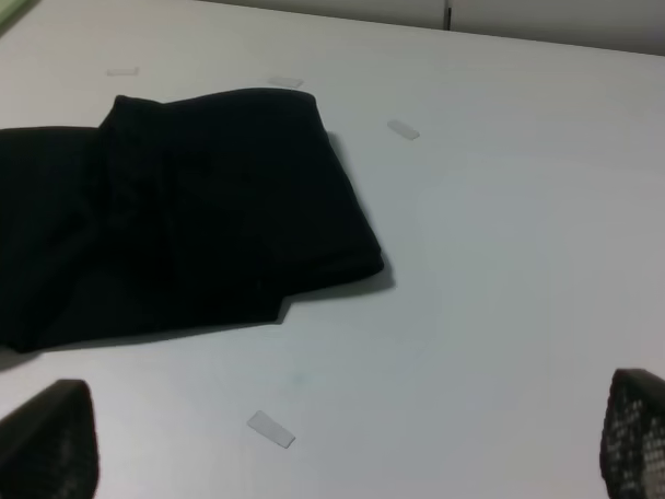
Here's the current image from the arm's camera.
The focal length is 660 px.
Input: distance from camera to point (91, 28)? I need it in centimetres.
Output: 72.5
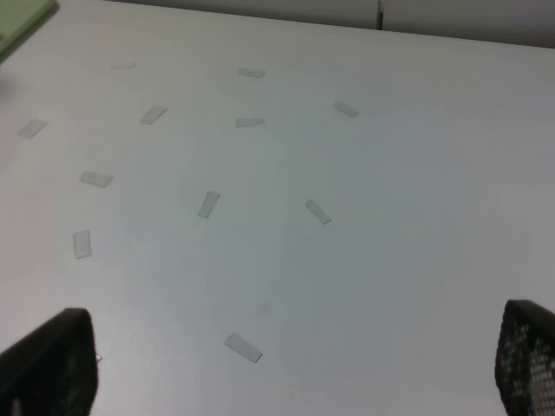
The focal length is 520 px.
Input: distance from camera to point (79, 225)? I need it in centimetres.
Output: 50.0
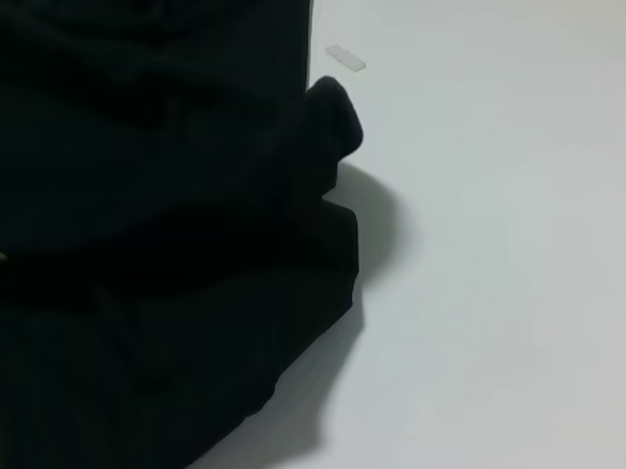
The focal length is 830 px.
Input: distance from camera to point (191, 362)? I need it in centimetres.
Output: 40.5
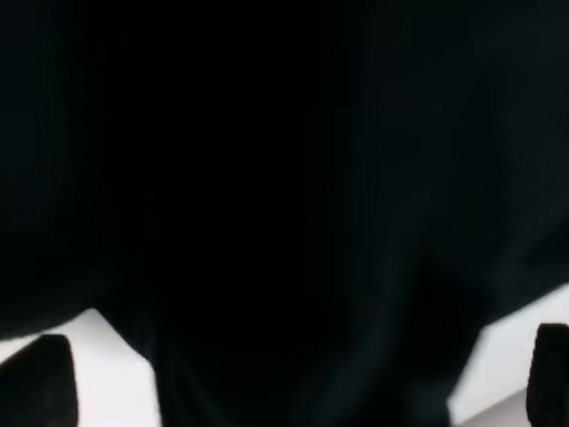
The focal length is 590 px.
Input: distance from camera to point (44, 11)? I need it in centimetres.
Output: 8.8
